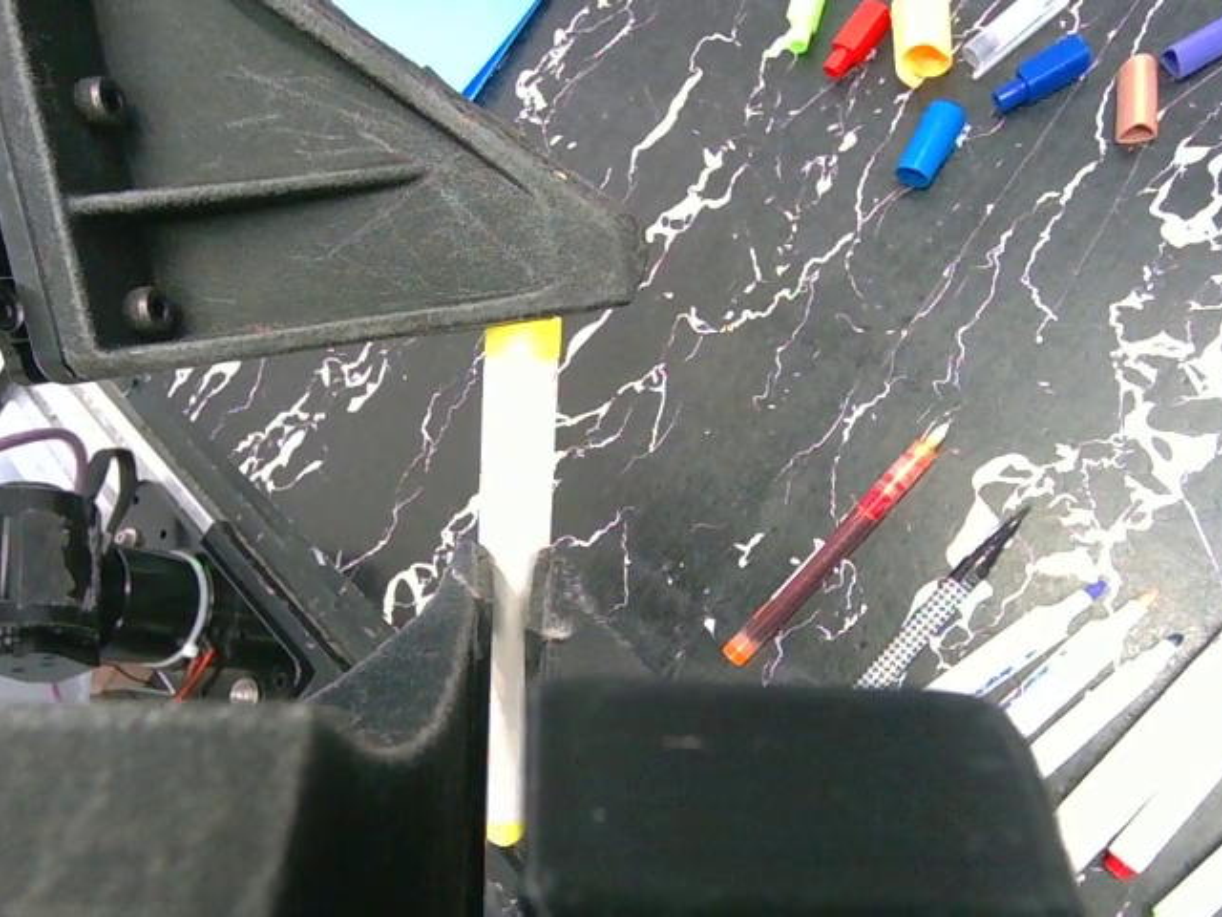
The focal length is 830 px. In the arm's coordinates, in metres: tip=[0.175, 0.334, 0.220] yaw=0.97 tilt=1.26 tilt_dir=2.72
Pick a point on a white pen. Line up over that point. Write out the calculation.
White pen: at (518, 476)
Spot straight below the gripper: (797, 662)
Error right in the image: about 0.009 m, ignoring height (the point only appears left of the landing spot because of the viewpoint)
Error up in the image: about 0.011 m
Image right, in the arm's axes = (cos(yaw), sin(yaw)) = (cos(0.97), sin(0.97)) = (0.565, 0.825)
Image up, in the arm's axes = (-sin(yaw), cos(yaw)) = (-0.825, 0.565)
Move = error right * image right + error up * image up = 0.009 * (0.565, 0.825) + 0.011 * (-0.825, 0.565) = (-0.004, 0.014) m
Target = tip + move = (0.175, 0.334) + (-0.004, 0.014) = (0.171, 0.348) m
Distance to move = sqrt((-0.004)^2 + 0.014^2) = 0.015 m
Already lined up (within 0.02 m)? 0.015 < 0.02, so yes
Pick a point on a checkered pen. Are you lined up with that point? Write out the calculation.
Checkered pen: at (948, 593)
Spot straight below the gripper: (797, 662)
Error right in the image: about 0.058 m
Error up in the image: about 0.020 m
Image right, in the arm's axes = (cos(yaw), sin(yaw)) = (cos(0.97), sin(0.97)) = (0.565, 0.825)
Image up, in the arm's axes = (-sin(yaw), cos(yaw)) = (-0.825, 0.565)
Move = error right * image right + error up * image up = 0.058 * (0.565, 0.825) + 0.020 * (-0.825, 0.565) = (0.016, 0.059) m
Target = tip + move = (0.175, 0.334) + (0.016, 0.059) = (0.191, 0.393) m
Distance to move = sqrt(0.016^2 + 0.059^2) = 0.061 m
Lined up (within 0.02 m)? 0.061 >= 0.02, so no
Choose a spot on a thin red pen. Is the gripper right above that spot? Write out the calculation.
Thin red pen: at (835, 545)
Spot straight below the gripper: (797, 662)
Error right in the image: about 0.021 m
Error up in the image: about 0.042 m
Image right, in the arm's axes = (cos(yaw), sin(yaw)) = (cos(0.97), sin(0.97)) = (0.565, 0.825)
Image up, in the arm's axes = (-sin(yaw), cos(yaw)) = (-0.825, 0.565)
Move = error right * image right + error up * image up = 0.021 * (0.565, 0.825) + 0.042 * (-0.825, 0.565) = (-0.023, 0.041) m
Target = tip + move = (0.175, 0.334) + (-0.023, 0.041) = (0.152, 0.375) m
Distance to move = sqrt((-0.023)^2 + 0.041^2) = 0.047 m
Lined up (within 0.02 m)? 0.047 >= 0.02, so no
